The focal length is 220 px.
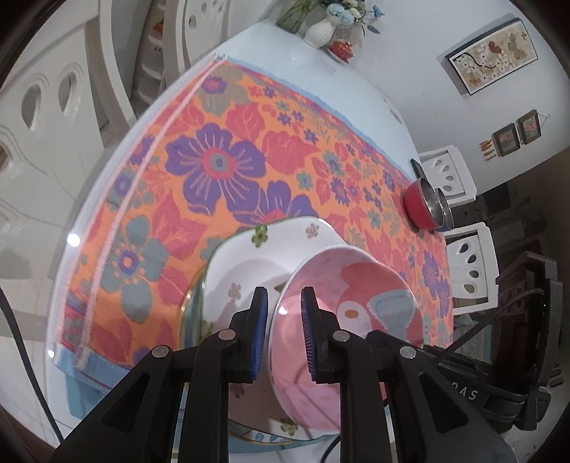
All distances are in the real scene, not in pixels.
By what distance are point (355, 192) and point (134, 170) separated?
30.9cm

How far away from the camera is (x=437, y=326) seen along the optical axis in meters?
0.38

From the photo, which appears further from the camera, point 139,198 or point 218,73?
point 218,73

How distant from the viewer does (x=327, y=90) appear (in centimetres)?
44.9

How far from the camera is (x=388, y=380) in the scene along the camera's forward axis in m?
0.06

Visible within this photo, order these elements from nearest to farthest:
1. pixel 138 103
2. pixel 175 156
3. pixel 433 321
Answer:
pixel 175 156
pixel 433 321
pixel 138 103

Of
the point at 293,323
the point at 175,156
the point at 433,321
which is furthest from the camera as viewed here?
the point at 433,321

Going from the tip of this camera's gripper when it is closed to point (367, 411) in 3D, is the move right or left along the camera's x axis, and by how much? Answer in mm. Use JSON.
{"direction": "right", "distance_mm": 23}

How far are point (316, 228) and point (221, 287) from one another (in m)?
0.10

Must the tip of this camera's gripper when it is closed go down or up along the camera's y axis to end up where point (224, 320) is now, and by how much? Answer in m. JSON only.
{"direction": "down", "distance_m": 0.020}

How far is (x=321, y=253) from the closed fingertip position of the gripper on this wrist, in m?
0.04

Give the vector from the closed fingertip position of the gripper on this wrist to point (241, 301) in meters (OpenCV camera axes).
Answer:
(-0.031, 0.014, 0.030)

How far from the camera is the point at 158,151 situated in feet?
0.59

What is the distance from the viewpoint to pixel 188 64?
33.7 cm

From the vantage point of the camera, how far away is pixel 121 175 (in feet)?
0.51

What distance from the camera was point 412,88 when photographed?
0.75 metres

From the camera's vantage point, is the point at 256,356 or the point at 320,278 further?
the point at 320,278

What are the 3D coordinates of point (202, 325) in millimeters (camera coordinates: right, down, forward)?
(-49, 54, 121)

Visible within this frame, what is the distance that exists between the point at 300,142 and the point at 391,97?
0.93 metres

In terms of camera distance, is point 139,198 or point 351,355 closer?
point 351,355

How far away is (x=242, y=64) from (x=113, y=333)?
44.3 centimetres

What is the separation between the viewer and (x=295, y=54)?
0.47m

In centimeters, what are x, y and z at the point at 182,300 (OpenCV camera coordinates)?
(-8.1, 5.0, 15.8)

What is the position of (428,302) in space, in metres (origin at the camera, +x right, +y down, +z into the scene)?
(0.314, 0.138, 0.380)

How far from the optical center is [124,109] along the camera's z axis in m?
0.23

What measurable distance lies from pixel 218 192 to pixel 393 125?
77.2 centimetres
